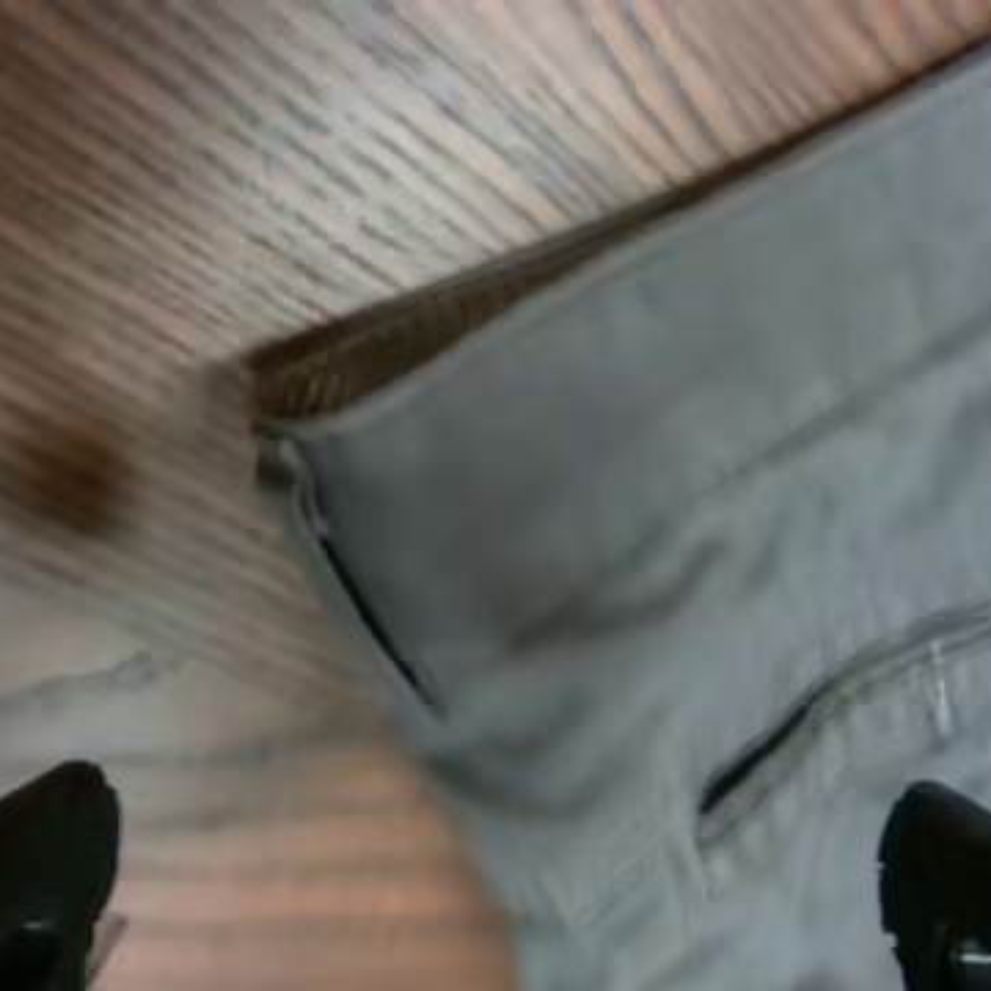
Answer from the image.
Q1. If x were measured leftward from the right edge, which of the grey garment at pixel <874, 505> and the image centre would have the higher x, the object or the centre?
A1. The centre

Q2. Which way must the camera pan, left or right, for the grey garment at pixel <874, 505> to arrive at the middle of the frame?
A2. Right

